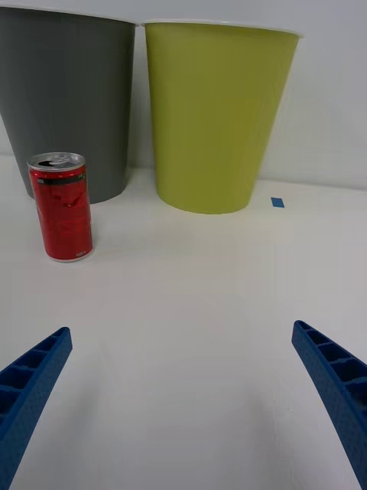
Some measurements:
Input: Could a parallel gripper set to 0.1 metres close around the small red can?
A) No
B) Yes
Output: B
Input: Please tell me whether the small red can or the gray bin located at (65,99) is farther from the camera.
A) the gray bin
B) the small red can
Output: A
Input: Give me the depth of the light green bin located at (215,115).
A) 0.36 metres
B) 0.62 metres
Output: A
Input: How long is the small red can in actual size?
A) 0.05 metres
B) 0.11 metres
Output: B
